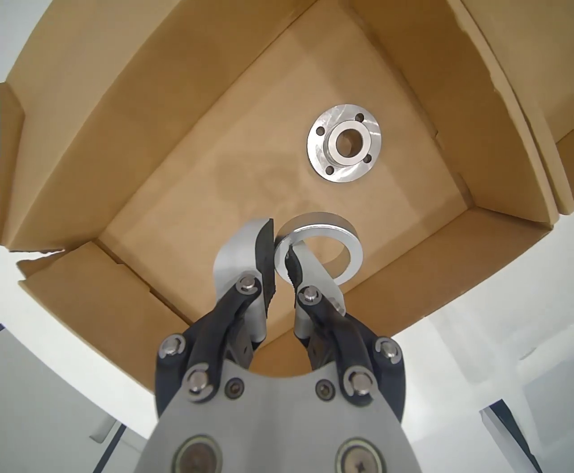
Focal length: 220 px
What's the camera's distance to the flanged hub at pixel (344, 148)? about 16.3 cm
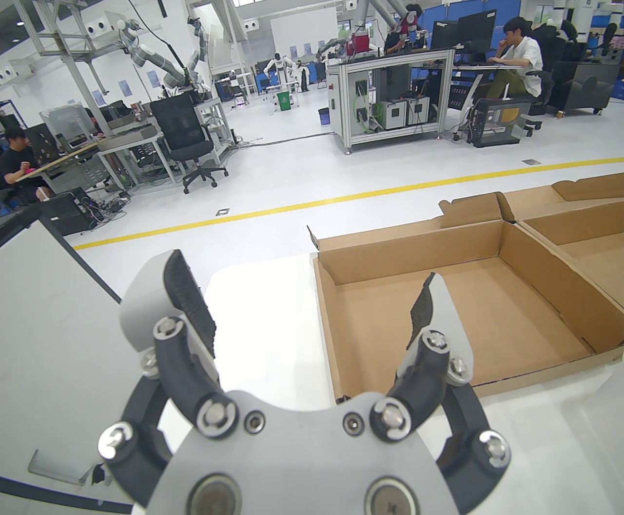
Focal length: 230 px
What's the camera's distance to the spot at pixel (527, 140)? about 249.2 cm
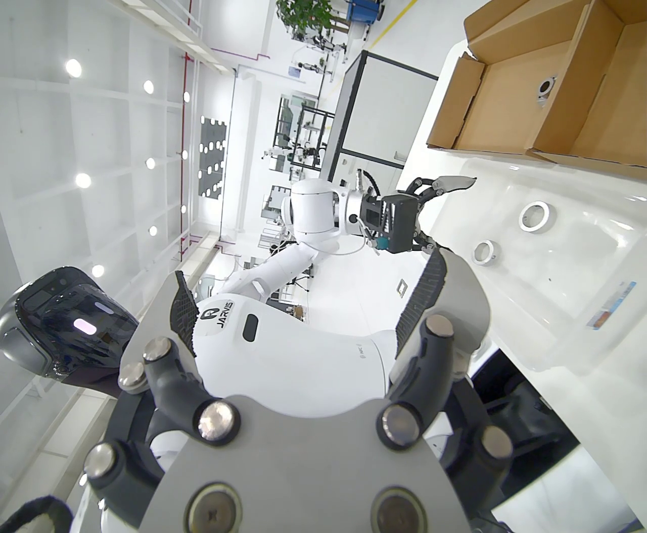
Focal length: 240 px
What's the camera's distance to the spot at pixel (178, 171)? about 572.1 cm
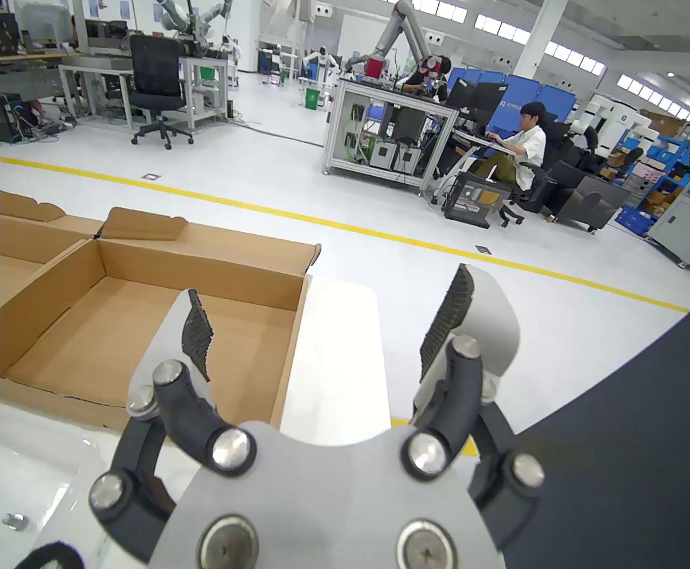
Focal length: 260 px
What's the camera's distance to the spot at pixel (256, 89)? about 572.0 cm
